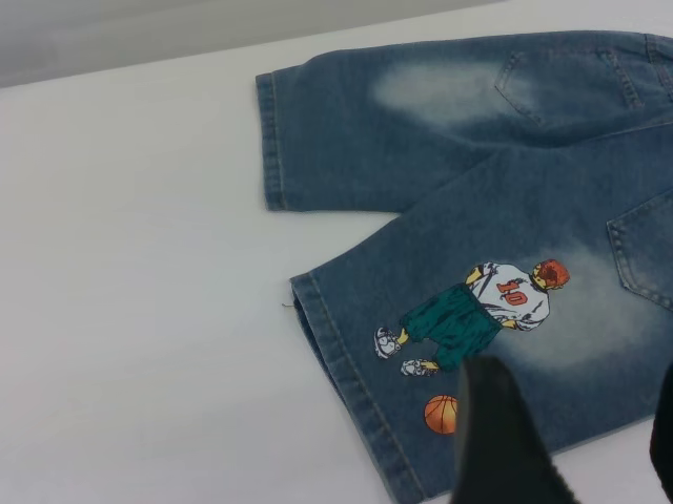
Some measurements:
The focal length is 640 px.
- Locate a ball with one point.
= (440, 415)
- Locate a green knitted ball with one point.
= Green knitted ball not found.
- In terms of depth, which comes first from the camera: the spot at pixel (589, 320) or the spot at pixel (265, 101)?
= spot at pixel (589, 320)
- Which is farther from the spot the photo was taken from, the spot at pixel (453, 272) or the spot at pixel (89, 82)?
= spot at pixel (89, 82)
